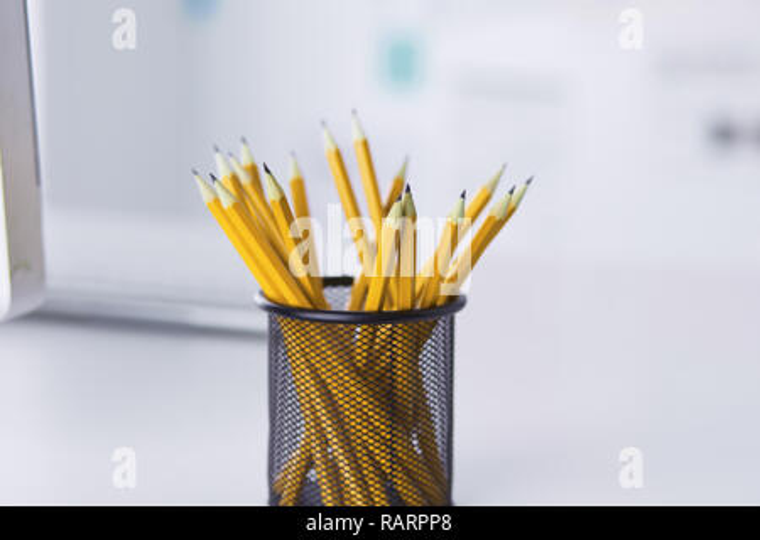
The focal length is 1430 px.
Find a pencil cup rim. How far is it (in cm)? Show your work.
Pixel: (357, 314)
Opposite edges: (257, 304), (458, 311)
Apparent size = √((458 - 257)² + (311 - 304)²) = 201 px
Actual size ≈ 8.9 cm
Depth = focal length × actual size / apparent size = 1430 × 8.9 / 201 = 63.3 cm
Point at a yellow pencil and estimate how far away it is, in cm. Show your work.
Pixel: (350, 215)
Opposite edges: (325, 124), (360, 304)
Apparent size = √((360 - 325)² + (304 - 124)²) = 183 px
Actual size ≈ 8.6 cm
Depth = focal length × actual size / apparent size = 1430 × 8.6 / 183 = 67.2 cm
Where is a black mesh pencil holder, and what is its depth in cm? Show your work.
Pixel: (360, 404)
Opposite edges: (350, 279), (365, 505)
Apparent size = √((365 - 350)² + (505 - 279)²) = 226 px
Actual size ≈ 10.0 cm
Depth = focal length × actual size / apparent size = 1430 × 10.0 / 226 = 63.3 cm
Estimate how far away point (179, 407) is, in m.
0.78
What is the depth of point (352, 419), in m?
0.63
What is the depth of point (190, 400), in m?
0.80
